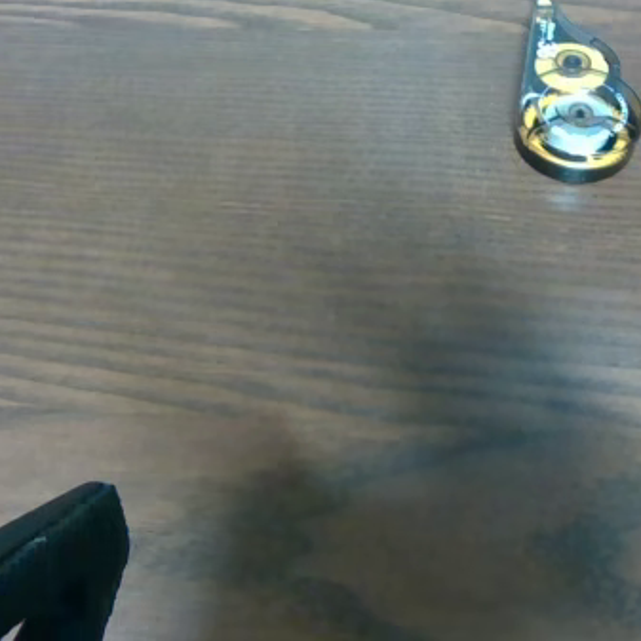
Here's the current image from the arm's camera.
**The tape roller near (575, 113), left of the hand or right of it?**
Right

**How far must the end effector move forward until its tips are level with the tape roller near (575, 113)?**
166 mm

**In the wrist camera image, does the gripper need to move up or down to point straight at the tape roller near (575, 113)?**
Up

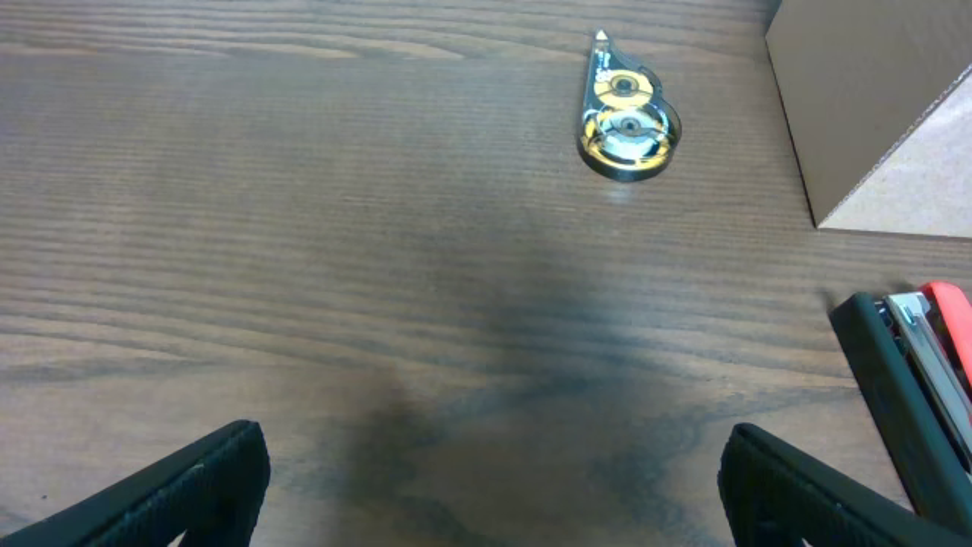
**The correction tape dispenser, left of the hand or right of it?**
Right

**How far must the end effector move forward until its tips are level with the correction tape dispenser?**
170 mm

**In the wrist camera image, does the gripper need to move up or down to point straight at the correction tape dispenser?**
Up

